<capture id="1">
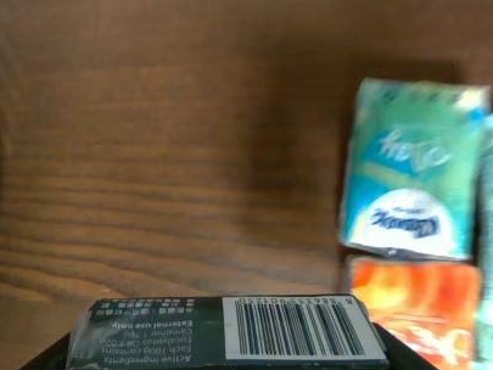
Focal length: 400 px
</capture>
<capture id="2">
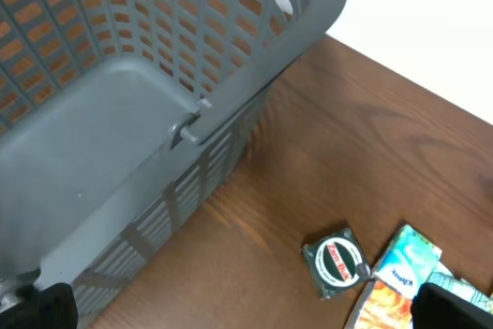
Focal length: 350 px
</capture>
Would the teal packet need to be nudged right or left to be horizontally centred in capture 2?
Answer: left
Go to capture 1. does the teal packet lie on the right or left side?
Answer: right
